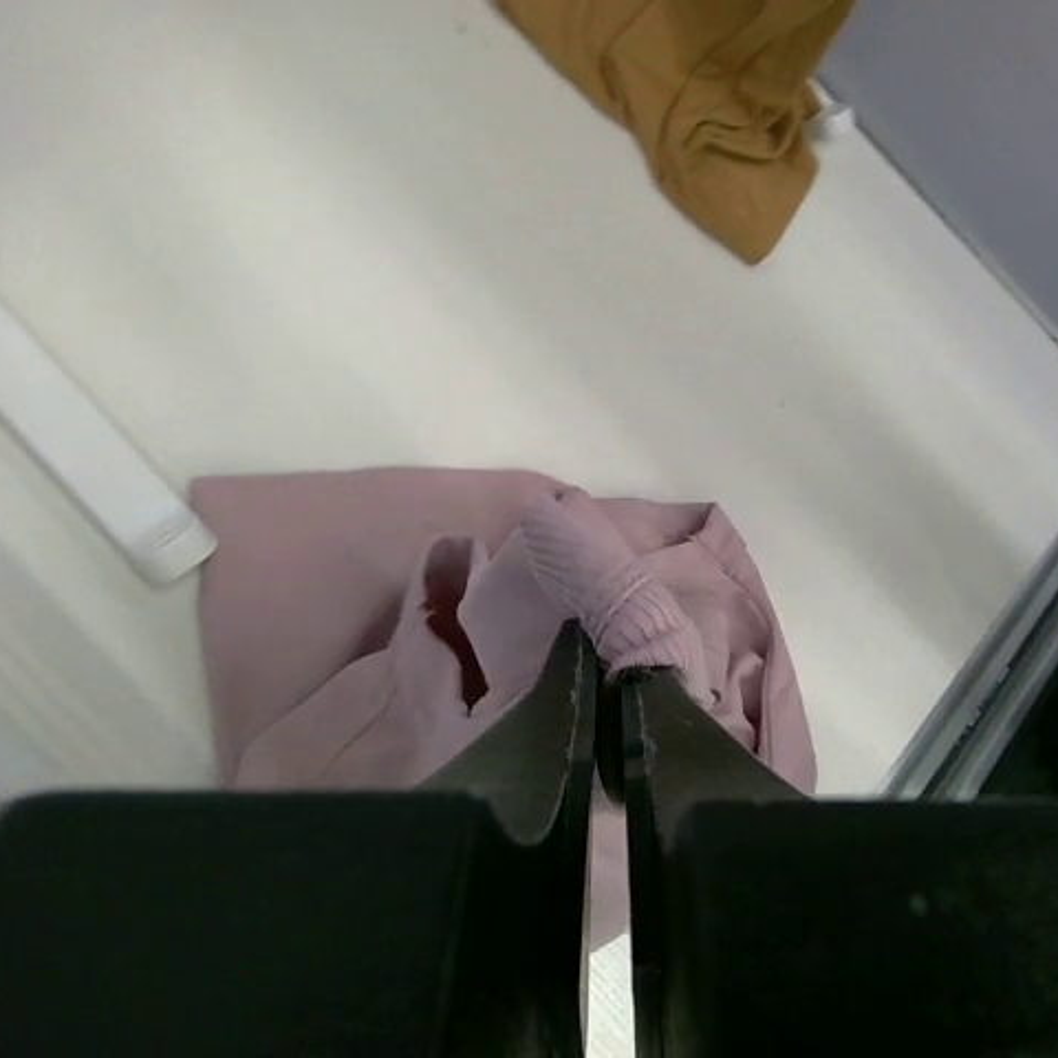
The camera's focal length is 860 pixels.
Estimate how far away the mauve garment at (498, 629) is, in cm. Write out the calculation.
Real span ~ 27.0 cm
Opposite edges: (201, 628), (778, 630)
Apparent span = sqrt((778 - 201)**2 + (630 - 628)**2) = 577 px
Distance = focal length * real span / apparent span = 860 * 27.0 / 577 = 40.2 cm
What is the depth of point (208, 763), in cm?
34.9
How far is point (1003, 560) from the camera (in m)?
0.55
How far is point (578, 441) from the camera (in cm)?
46.3
